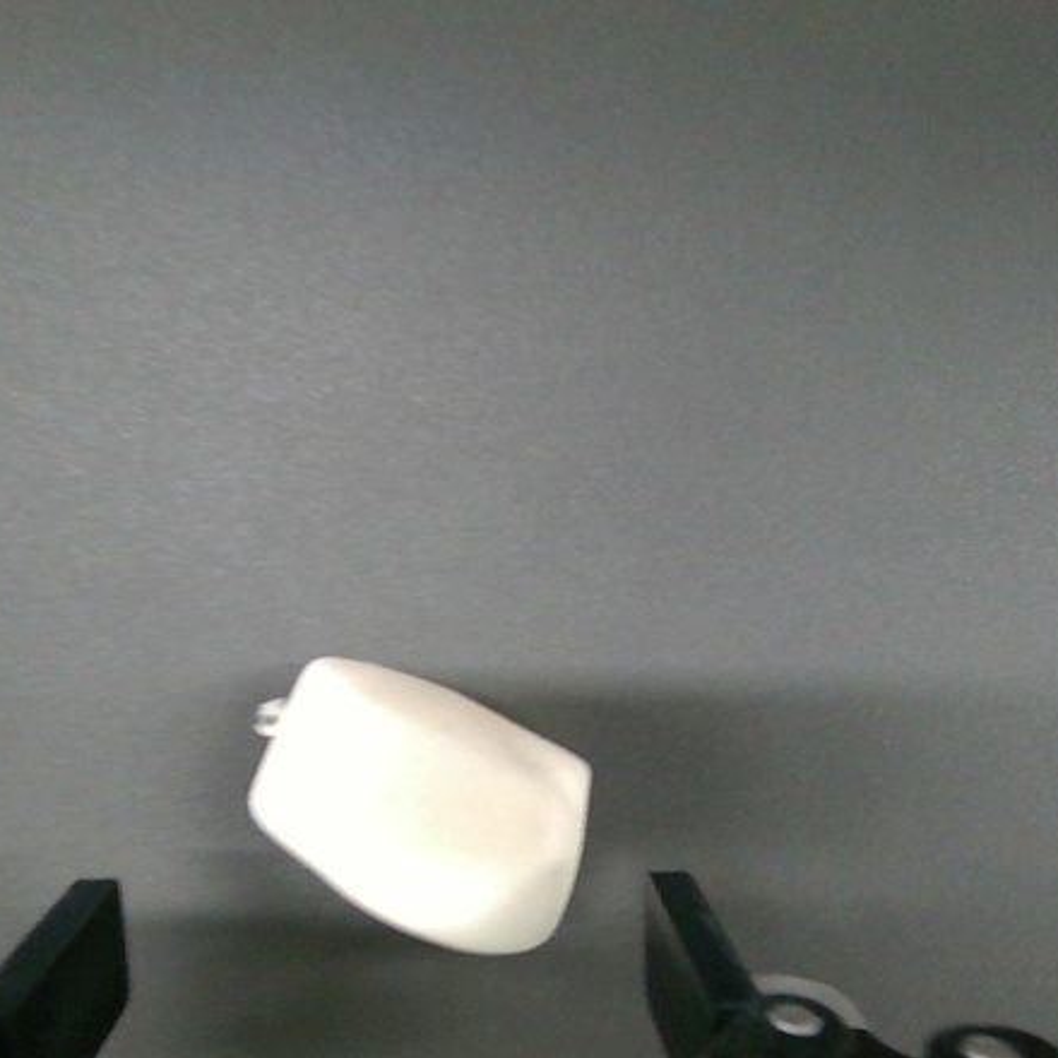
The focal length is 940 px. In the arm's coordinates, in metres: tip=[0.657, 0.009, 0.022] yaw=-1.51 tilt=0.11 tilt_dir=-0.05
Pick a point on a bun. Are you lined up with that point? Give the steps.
Bun: at (421, 806)
Going straight down, the gripper lands at: (389, 939)
Offset right in the picture ≈ 0.006 m
Offset up in the picture ≈ 0.024 m
Picture right, in the arm's axes = (cos(yaw), sin(yaw)) = (cos(-1.51), sin(-1.51)) = (0.061, -0.998)
Picture up, in the arm's axes = (-sin(yaw), cos(yaw)) = (0.998, 0.061)
Move = offset right · picture right + offset up · picture up = 0.006 · (0.061, -0.998) + 0.024 · (0.998, 0.061) = (0.024, -0.005) m
New position = tip + move = (0.657, 0.009) + (0.024, -0.005) = (0.681, 0.004) m
Length of the move = √(0.024² + (-0.005)²) = 0.025 m
Lined up (within 0.02 m)? 0.025 ≥ 0.02, so no
